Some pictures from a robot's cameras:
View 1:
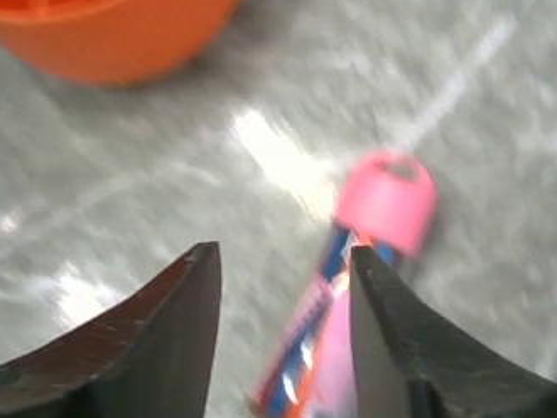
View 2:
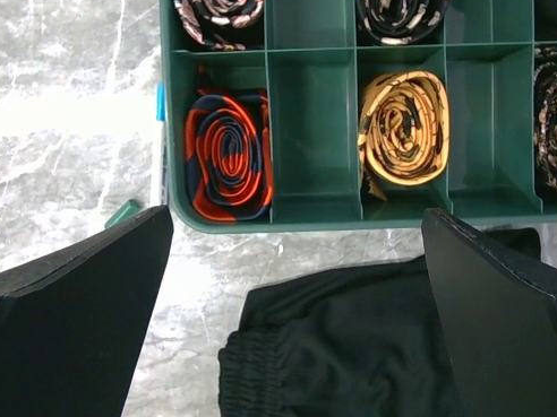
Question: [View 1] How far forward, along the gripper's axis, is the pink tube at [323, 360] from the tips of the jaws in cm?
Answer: 4.0

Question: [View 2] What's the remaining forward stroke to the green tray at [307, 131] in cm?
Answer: 17.0

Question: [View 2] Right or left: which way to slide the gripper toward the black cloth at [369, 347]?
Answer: right

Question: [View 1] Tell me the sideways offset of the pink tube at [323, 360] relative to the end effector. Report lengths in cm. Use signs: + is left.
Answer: -1.3

